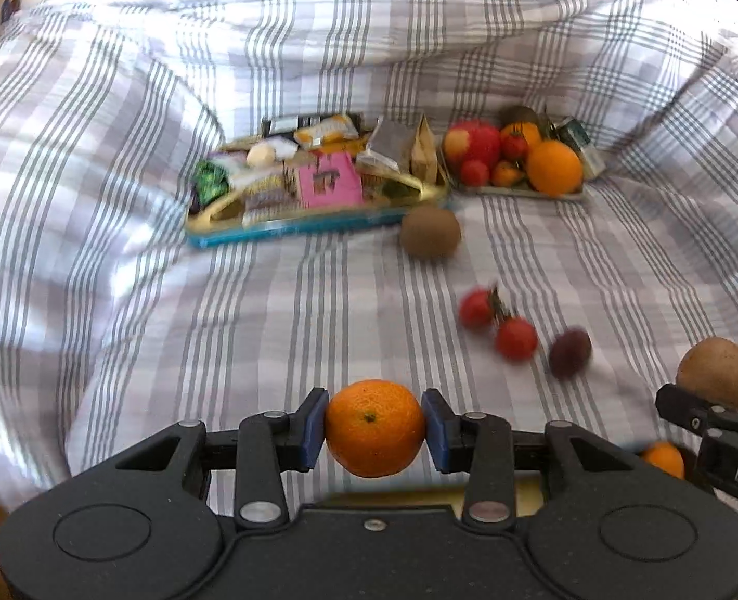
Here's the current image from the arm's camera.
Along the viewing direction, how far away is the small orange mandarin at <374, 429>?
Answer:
around 4.8 inches
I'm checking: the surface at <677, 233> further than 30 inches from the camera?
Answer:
no
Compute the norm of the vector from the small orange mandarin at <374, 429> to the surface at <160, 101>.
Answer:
around 19.7 inches
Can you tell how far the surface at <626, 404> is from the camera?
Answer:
around 10.1 inches
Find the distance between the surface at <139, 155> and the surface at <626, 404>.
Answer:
around 21.8 inches
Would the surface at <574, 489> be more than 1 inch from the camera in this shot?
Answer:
yes
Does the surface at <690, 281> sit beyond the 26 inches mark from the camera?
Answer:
no
